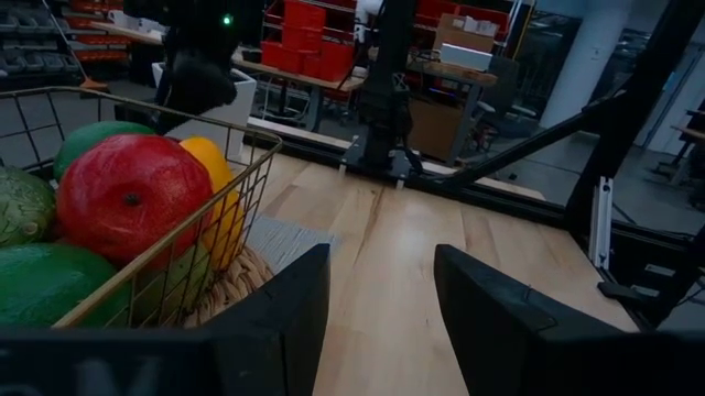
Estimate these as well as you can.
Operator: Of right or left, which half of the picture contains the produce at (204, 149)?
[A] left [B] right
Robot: [A] left
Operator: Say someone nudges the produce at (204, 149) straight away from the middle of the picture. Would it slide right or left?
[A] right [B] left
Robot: [B] left
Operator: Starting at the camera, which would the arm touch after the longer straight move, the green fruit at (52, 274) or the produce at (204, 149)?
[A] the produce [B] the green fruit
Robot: [A] the produce
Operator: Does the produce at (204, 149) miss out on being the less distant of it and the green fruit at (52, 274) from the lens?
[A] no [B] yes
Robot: [B] yes
